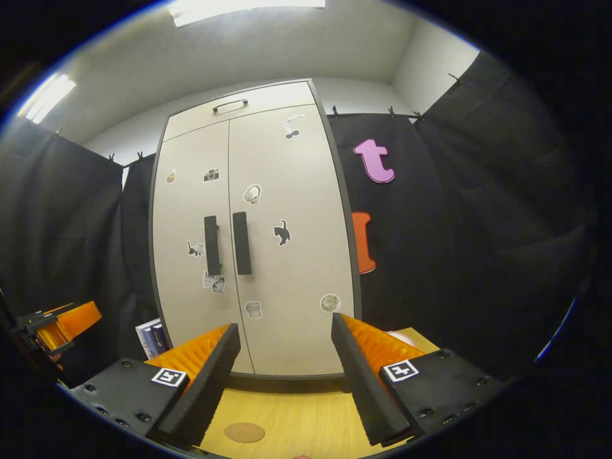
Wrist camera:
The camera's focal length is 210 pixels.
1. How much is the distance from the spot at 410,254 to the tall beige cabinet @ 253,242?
about 82.3 centimetres
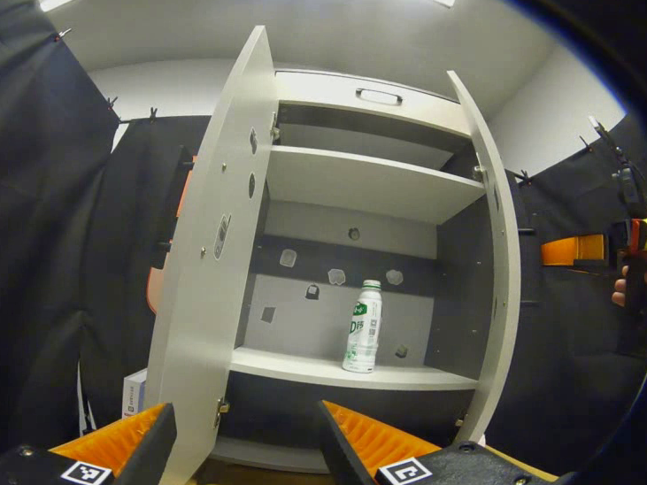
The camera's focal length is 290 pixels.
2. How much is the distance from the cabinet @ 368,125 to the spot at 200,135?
about 70.2 centimetres
